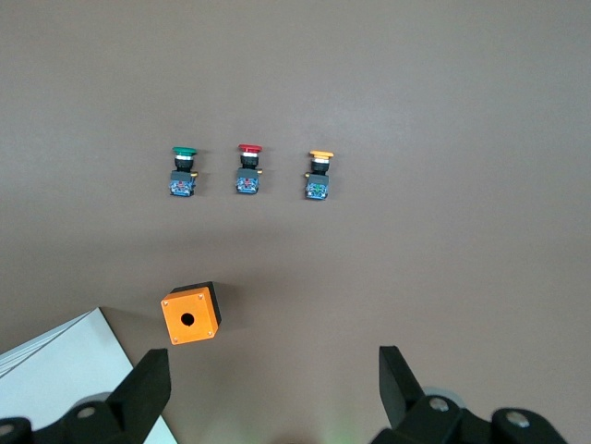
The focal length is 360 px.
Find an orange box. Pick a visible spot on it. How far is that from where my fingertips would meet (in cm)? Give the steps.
Where the fingertips would meet: pixel (274, 353), depth ≈ 16.4 cm
Orange box: pixel (189, 307), depth ≈ 57.2 cm
Ahead = object depth − fingertip depth = 57.2 − 16.4 = 40.8 cm
Right of the fingertips ≈ -16.2 cm
Down from the fingertips ≈ 7.5 cm
Distance = √(ahead² + right² + down²) = √(40.8² + (-16.2)² + 7.5²) = 44.5 cm
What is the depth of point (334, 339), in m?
0.648
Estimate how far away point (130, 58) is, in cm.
57.2
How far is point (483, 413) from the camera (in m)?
0.673
